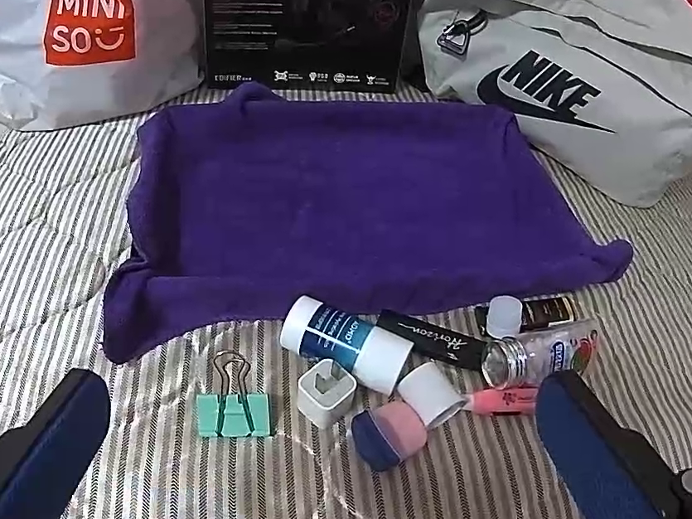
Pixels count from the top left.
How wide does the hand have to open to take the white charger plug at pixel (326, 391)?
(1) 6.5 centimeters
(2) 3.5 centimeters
(2) 3.5 centimeters
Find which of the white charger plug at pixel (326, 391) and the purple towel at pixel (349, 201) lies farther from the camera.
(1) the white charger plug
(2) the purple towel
(2) the purple towel
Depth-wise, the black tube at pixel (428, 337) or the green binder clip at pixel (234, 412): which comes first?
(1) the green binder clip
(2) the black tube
(1) the green binder clip
